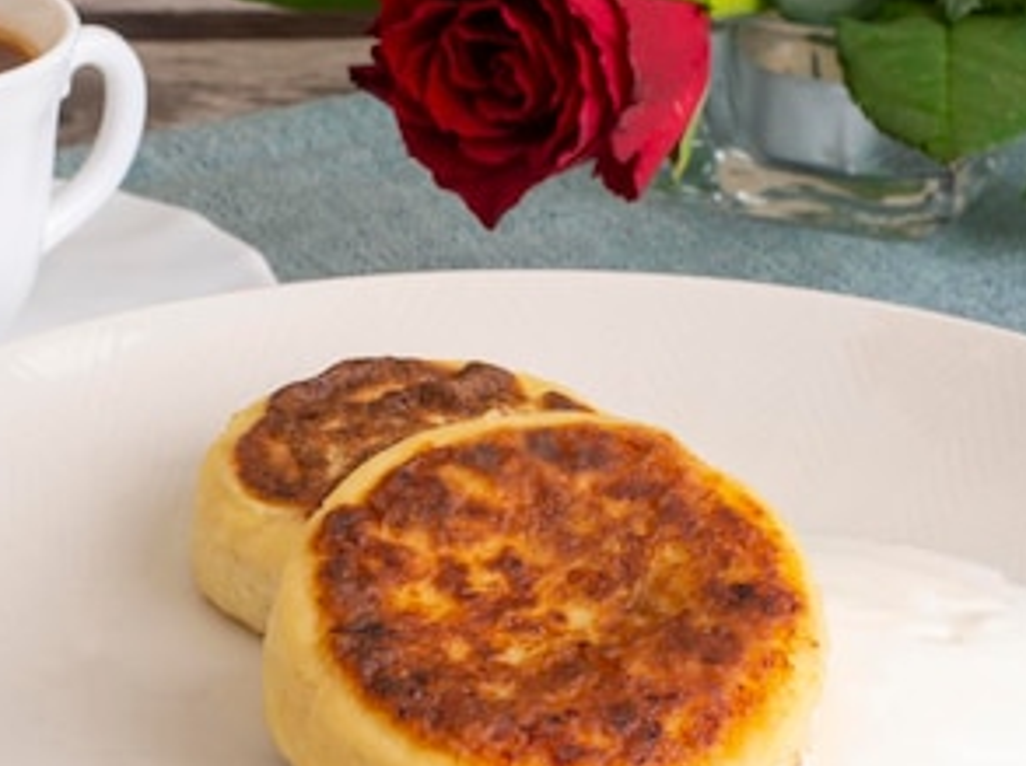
- farther from viewpoint the sour cream at <954, 715> vs the glass vase at <810, 141>: the glass vase
